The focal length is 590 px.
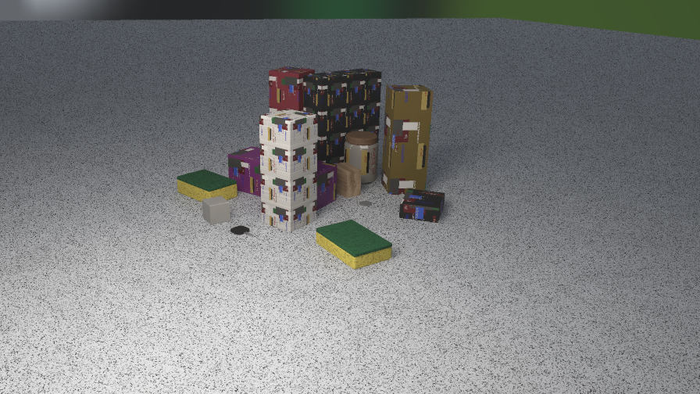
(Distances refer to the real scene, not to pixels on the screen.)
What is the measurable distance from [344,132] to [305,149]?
12.32 inches

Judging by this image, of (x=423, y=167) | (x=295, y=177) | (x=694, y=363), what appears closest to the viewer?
(x=694, y=363)

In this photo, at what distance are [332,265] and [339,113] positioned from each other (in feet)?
1.512

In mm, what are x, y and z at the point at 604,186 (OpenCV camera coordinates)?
(561, -23, 1290)

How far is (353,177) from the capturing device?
1.167m

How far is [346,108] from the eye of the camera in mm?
1272

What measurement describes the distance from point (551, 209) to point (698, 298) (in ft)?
1.148

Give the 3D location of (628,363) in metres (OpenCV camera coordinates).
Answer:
(0.328, 0.197, 0.690)

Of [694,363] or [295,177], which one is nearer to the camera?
[694,363]

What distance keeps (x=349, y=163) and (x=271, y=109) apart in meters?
0.214

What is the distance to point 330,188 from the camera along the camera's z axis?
3.709ft

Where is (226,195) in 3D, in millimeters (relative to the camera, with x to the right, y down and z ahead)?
(-240, -2, 1135)

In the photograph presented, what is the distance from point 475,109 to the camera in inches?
79.39

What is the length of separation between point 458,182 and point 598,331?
575mm

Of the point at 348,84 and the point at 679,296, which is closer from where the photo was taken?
the point at 679,296

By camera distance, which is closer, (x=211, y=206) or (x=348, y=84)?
(x=211, y=206)

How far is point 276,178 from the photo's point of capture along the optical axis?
0.993 metres

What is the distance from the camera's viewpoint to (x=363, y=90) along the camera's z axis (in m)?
1.292

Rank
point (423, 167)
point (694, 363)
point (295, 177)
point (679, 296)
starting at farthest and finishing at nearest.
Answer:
point (423, 167), point (295, 177), point (679, 296), point (694, 363)

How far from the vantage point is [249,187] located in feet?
3.849

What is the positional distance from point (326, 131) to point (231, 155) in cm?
21.1

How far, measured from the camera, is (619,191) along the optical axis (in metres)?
1.259

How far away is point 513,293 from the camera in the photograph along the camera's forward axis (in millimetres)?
836
